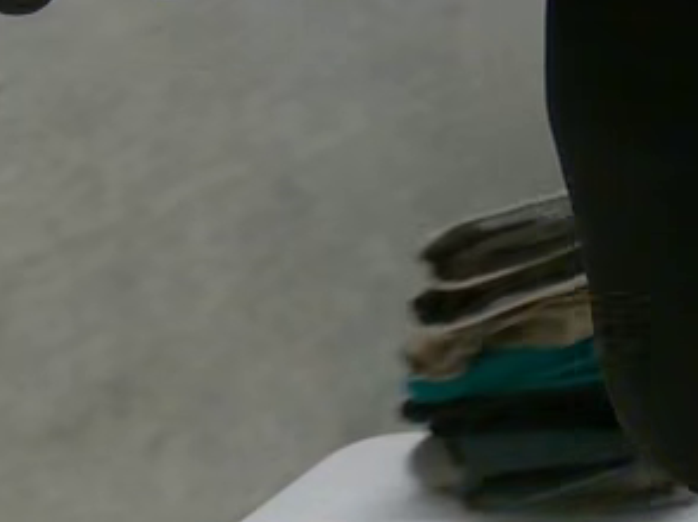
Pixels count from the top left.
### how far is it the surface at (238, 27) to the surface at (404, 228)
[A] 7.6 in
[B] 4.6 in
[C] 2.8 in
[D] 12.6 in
D

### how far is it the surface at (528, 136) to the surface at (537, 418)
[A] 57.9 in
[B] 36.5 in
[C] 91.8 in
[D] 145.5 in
B

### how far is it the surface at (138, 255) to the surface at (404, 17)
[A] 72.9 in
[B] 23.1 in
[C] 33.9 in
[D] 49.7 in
B

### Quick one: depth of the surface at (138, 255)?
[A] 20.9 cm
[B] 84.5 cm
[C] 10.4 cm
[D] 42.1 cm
B

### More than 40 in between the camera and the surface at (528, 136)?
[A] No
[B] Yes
B

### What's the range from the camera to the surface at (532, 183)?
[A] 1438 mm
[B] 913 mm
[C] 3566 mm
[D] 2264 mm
A

